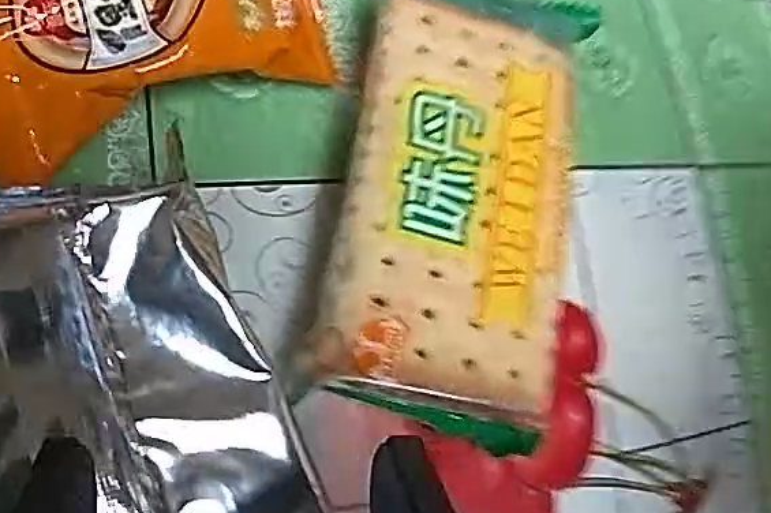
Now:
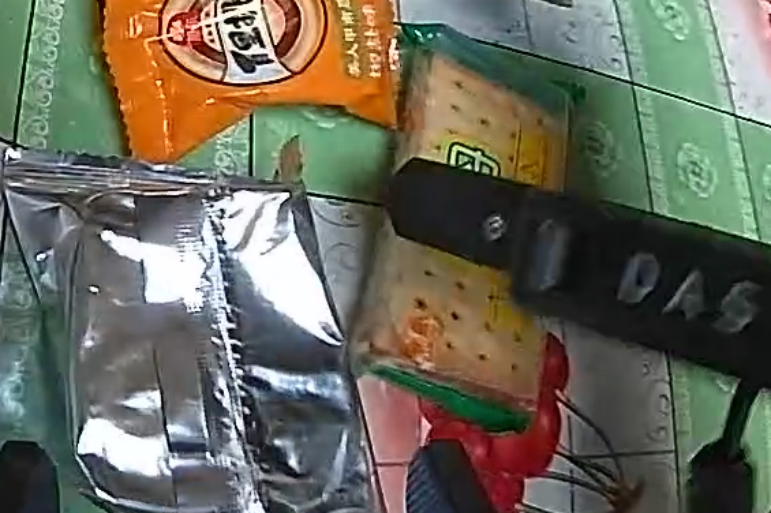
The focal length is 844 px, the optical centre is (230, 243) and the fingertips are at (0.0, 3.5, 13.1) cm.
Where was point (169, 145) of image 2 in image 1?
[41, 157]
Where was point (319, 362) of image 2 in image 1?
[235, 403]
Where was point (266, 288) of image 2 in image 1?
[152, 321]
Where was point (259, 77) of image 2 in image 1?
[131, 54]
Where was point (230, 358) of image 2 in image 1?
[117, 416]
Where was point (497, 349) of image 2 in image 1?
[489, 352]
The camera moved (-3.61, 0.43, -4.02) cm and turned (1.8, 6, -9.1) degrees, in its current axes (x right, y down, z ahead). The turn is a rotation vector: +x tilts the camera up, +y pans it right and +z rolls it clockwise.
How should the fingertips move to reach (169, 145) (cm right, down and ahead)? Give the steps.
Same point in image 1: (41, 157)
Lens distortion: small
With the camera's turn undone = (41, 157) rotated by (-1.8, -6, 9.1) degrees = (-39, 145)
Disparity in x = -39 - 169 = -208 px
Pixels from centre = -39 - 230 = -269 px
Depth = (focal length * move right - pixels from centre * move ahead) / disparity = (844 * (-3.61) - (-269) * (-4.02)) / (-208) = (-3046.84 - 1081.38) / (-208) = -4128.22 / (-208) = 19.8 cm
Right of the camera = (x - centre x) * depth / focal length = (169 - 230) * 19.8 / 844 = -1.4 cm
Down from the camera = (y - centre y) * depth / focal length = (145 - 243) * 19.8 / 844 = -2.3 cm
From the fingertips = (right, down, depth) - fingertips = (-1.4, -2.3, 19.8) - (0.0, 3.5, 13.1) = (-1.4, -5.8, 6.7) cm
Between the fingers? no
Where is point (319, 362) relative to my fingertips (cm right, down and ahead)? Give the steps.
Same point in image 1: (235, 403)
Lens distortion: small
With the camera's turn undone = (235, 403) rotated by (-1.8, -6, 9.1) degrees = (119, 423)
Disparity in x = 119 - 319 = -200 px
Pixels from centre = 119 - 230 = -111 px
Depth = (focal length * move right - pixels from centre * move ahead) / disparity = (844 * (-3.61) - (-111) * (-4.02)) / (-200) = (-3046.84 - 446.22) / (-200) = -3493.06 / (-200) = 17.5 cm
Right of the camera = (x - centre x) * depth / focal length = (319 - 230) * 17.5 / 844 = 1.8 cm
Down from the camera = (y - centre y) * depth / focal length = (362 - 243) * 17.5 / 844 = 2.5 cm
From the fingertips = (right, down, depth) - fingertips = (1.8, 2.5, 17.5) - (0.0, 3.5, 13.1) = (1.8, -1.0, 4.4) cm
Between the fingers? no
